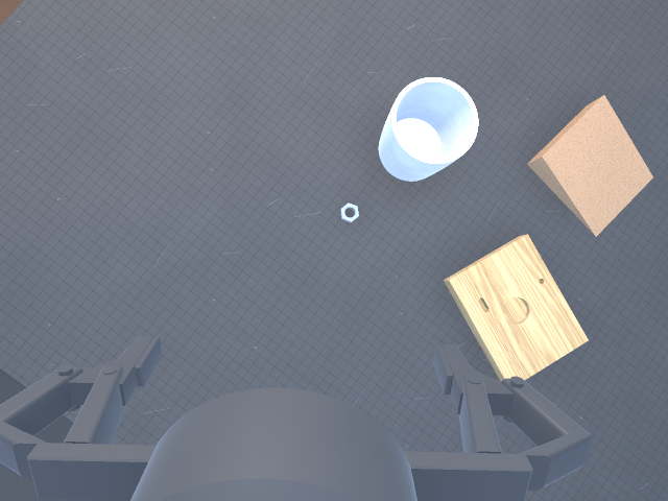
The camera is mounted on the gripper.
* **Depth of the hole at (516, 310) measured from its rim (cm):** 0.5cm
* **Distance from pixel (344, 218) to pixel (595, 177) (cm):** 25.2cm
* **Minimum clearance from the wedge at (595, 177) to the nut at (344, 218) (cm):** 18.0cm
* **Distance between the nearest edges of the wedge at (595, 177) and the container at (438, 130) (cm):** 8.6cm
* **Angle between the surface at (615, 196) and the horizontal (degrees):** 16°
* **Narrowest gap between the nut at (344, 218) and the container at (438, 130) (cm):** 4.7cm
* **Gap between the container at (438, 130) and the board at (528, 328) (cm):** 9.4cm
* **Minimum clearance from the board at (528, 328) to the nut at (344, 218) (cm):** 10.3cm
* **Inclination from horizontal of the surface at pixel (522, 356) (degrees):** 0°
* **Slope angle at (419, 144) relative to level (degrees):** 0°
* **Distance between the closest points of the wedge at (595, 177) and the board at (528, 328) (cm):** 5.8cm
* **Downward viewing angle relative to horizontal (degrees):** 84°
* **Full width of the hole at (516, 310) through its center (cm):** 2.5cm
